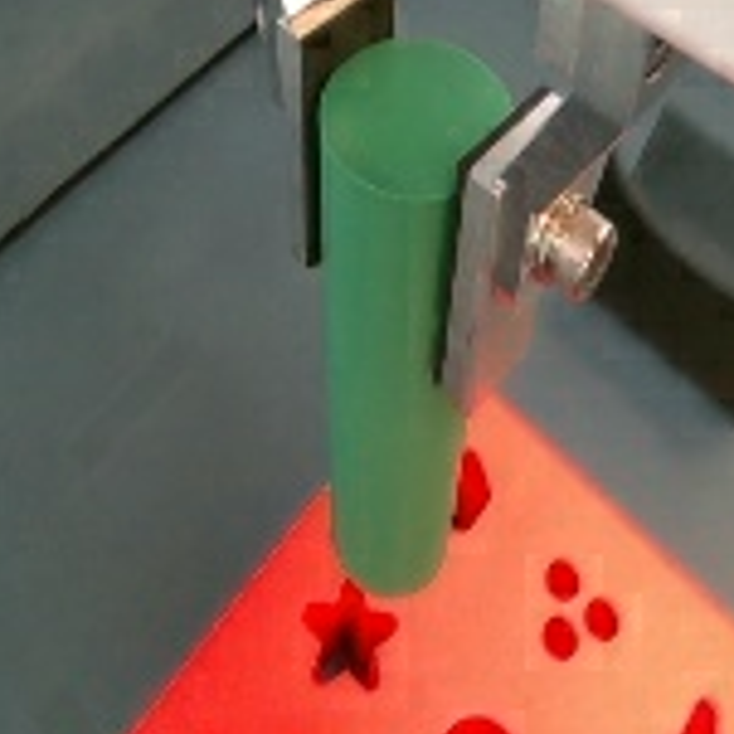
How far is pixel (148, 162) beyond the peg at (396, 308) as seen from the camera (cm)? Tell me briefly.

Something like 33.8 cm.

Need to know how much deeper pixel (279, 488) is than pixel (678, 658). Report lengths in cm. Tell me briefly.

Roughly 7.4 cm.

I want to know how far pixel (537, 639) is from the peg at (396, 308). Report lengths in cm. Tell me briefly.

I'd say 20.8 cm.

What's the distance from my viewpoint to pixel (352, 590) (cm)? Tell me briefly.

It's roughly 31.6 cm from the lens.

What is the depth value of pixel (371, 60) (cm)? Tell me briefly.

About 13.6 cm from the camera.

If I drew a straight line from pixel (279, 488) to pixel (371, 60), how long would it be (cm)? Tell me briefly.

Estimated: 26.6 cm.

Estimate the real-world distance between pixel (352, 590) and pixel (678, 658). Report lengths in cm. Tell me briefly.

Roughly 13.7 cm.

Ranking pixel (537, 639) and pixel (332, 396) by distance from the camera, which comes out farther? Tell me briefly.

Pixel (537, 639), I'd say.

